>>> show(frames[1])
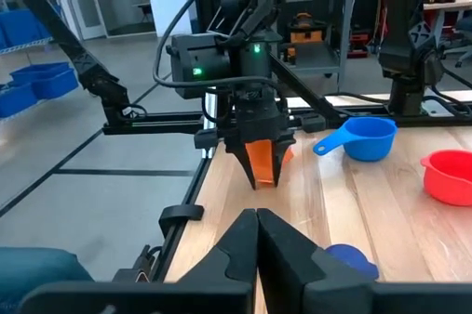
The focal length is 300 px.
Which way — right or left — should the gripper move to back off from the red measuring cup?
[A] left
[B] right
[A] left
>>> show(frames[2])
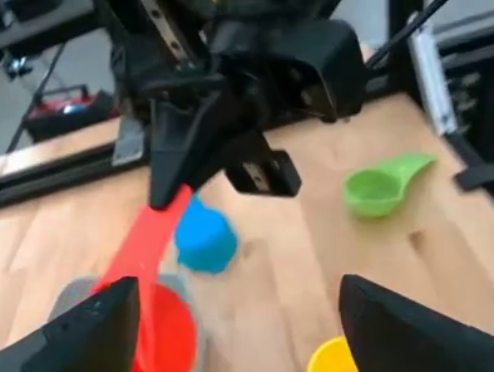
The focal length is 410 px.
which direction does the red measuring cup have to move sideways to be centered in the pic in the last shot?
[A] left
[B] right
[B] right
